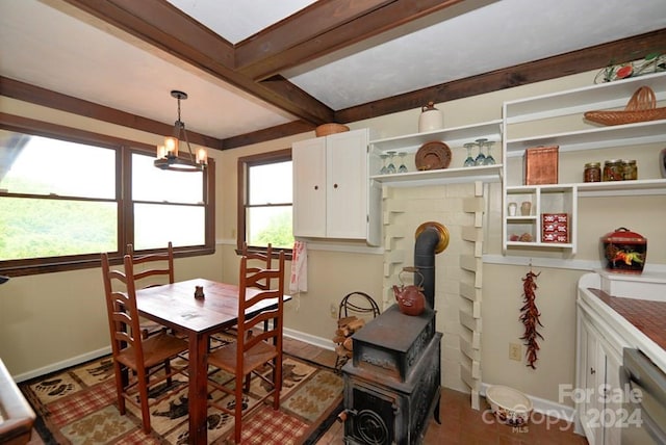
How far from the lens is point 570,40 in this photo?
5.80ft

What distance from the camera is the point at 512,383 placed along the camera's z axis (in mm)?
2107

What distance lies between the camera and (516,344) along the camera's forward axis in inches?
82.3

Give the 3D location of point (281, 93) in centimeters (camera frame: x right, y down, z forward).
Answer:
(-42, -104, 224)

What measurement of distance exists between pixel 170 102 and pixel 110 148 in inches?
33.5

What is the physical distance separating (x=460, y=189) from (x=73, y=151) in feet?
11.9

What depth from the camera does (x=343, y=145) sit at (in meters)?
2.54

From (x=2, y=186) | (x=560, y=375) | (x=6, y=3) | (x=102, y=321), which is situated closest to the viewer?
(x=6, y=3)

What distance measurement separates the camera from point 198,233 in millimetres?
3801

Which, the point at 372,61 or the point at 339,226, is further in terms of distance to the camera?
the point at 339,226

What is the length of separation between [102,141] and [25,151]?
56 centimetres

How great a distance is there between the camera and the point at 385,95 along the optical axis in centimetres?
257

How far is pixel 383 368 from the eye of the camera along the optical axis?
1482mm

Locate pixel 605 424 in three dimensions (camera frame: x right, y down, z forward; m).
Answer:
(1.38, 1.03, 1.41)

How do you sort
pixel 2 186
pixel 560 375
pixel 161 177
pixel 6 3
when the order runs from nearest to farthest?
pixel 6 3, pixel 560 375, pixel 2 186, pixel 161 177

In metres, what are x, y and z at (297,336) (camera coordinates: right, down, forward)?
(-0.42, 1.33, 3.26)

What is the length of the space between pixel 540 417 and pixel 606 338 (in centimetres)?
100

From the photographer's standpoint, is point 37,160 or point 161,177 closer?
point 37,160

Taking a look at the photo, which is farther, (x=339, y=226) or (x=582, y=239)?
(x=339, y=226)

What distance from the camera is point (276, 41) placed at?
1.68m

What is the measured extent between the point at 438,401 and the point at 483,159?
1.78 meters

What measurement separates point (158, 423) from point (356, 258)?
1991 millimetres

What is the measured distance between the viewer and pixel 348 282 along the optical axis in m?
2.91
